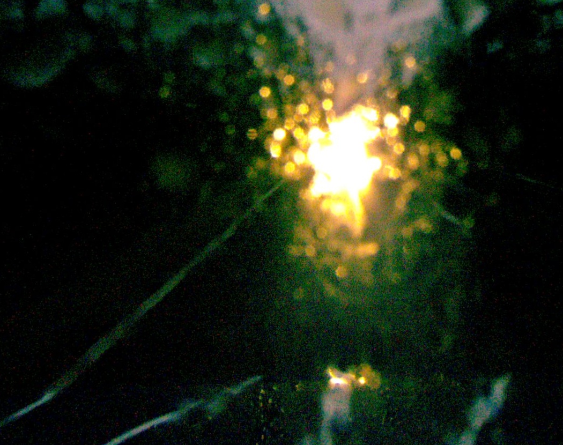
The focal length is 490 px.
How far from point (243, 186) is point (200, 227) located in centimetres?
574

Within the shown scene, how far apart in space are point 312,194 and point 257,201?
1291 mm

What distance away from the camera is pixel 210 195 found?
12867mm

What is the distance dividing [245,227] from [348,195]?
11.8ft

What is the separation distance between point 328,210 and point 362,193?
203 centimetres

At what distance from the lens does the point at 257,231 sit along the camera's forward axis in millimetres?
7869

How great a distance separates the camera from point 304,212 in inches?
364

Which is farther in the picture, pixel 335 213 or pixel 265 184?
pixel 265 184

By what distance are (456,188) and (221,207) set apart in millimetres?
5707

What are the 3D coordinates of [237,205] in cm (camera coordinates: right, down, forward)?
(-95, -39, 1103)

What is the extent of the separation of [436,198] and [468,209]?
1310mm

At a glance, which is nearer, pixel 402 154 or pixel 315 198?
pixel 315 198

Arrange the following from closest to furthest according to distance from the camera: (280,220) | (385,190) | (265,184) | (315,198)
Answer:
1. (280,220)
2. (315,198)
3. (385,190)
4. (265,184)

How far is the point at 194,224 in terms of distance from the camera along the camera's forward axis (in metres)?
9.29

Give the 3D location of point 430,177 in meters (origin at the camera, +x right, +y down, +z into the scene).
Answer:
(4.37, -1.27, 14.09)

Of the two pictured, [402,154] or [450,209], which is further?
[402,154]

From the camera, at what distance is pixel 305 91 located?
7504 cm

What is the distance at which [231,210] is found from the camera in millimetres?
10340

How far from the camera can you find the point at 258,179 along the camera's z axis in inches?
632

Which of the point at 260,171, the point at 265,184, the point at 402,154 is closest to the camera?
the point at 265,184

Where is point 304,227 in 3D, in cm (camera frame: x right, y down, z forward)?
(37, 7, 802)

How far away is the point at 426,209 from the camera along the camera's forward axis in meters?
8.81

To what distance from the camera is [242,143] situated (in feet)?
130
